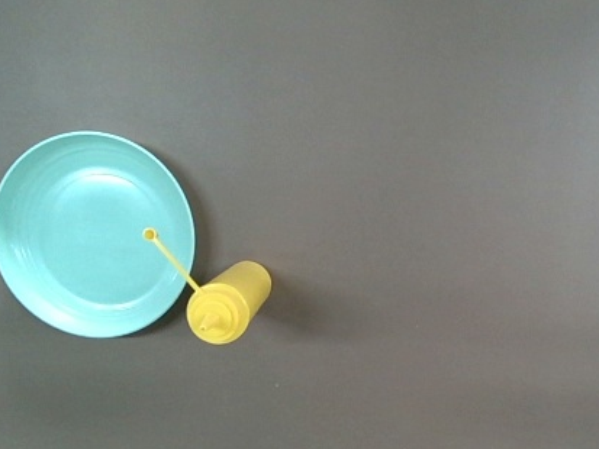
[request] Find the depth of the mint-green plate at (92,233). (Unit: millimeters)
[reply] around 586mm
[request] Between the surface at (576,309) and the yellow squeeze bottle at (231,304), which is nearer the lens?
[reply] the yellow squeeze bottle at (231,304)
[request] what depth is the surface at (282,333) at
(Unit: millimeters)
[reply] around 571mm
[request] I'd like the distance from the camera to the surface at (189,261). (Unit: millimeters)
[reply] around 554mm
[request] How far into the scene is the surface at (358,160), counting from the camera? (Unit: millimeters)
[reply] around 551mm
